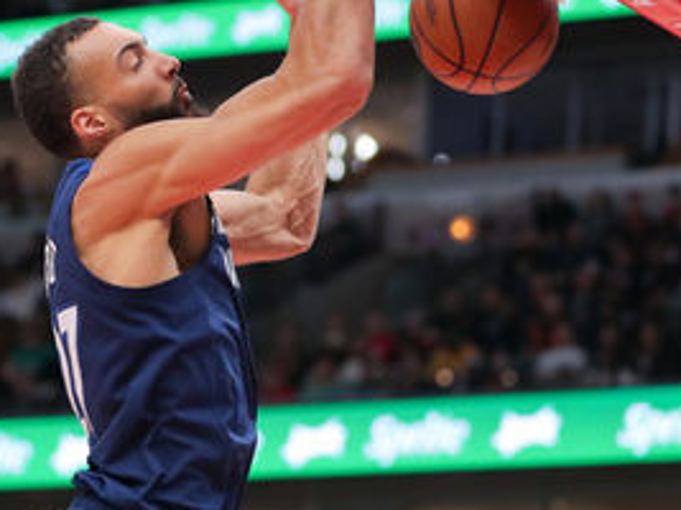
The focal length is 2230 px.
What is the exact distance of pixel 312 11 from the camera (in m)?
3.61

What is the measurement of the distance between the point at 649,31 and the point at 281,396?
19.9 ft

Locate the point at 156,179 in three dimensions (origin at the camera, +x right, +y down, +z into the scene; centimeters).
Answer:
(-30, -12, 361)

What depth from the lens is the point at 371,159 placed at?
78.3 ft

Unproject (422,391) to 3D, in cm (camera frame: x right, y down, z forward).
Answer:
(70, 118, 1928)

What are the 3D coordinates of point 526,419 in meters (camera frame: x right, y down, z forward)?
(1.55, 1.37, 18.65)

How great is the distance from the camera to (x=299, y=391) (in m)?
19.9

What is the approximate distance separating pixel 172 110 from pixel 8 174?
22.3m

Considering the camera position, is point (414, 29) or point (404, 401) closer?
point (414, 29)

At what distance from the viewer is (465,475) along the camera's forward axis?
2197 cm

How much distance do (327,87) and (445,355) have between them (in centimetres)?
1611

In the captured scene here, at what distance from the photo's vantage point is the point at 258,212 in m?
4.25

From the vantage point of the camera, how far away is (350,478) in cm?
2248

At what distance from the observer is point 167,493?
365cm

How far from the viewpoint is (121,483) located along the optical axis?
368 cm

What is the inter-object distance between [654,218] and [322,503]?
15.6ft

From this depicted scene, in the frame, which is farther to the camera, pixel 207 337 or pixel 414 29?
pixel 414 29

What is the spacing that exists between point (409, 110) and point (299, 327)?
15.8 ft

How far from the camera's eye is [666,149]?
75.6ft

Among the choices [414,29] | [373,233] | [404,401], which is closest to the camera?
[414,29]

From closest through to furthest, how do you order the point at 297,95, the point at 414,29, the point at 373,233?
the point at 297,95 → the point at 414,29 → the point at 373,233

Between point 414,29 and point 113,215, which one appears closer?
point 113,215

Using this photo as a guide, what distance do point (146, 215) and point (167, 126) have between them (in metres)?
0.15
